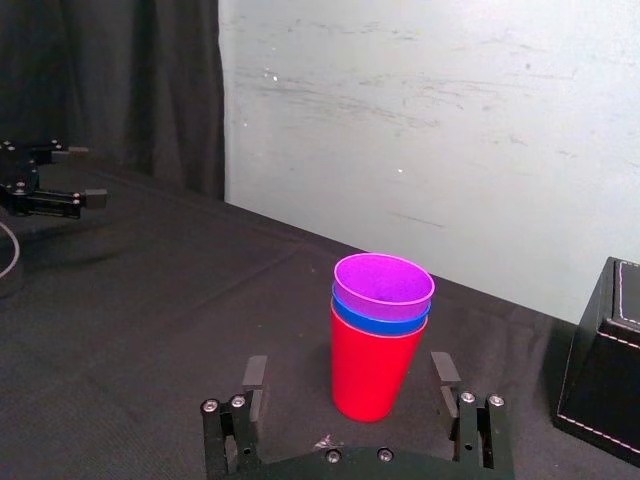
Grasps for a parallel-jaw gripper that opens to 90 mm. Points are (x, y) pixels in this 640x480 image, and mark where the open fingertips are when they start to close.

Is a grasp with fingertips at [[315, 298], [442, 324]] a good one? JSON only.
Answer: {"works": true}

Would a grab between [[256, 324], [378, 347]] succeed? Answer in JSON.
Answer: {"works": false, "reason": "finger_hits_object"}

